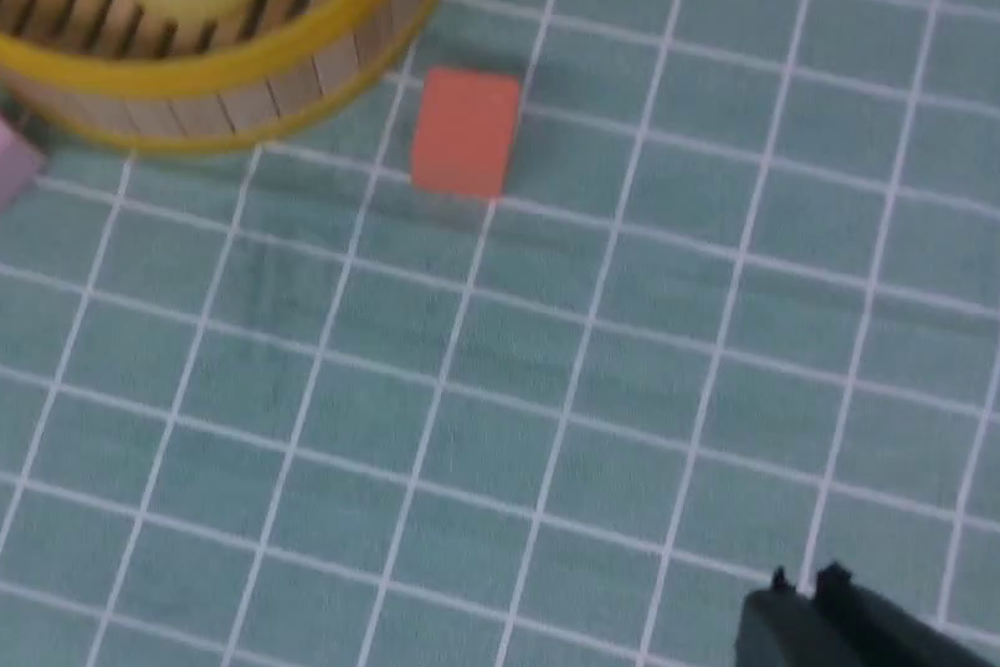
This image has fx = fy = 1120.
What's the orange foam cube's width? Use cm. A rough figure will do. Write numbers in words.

four centimetres

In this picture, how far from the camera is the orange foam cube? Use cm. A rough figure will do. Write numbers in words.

forty-two centimetres

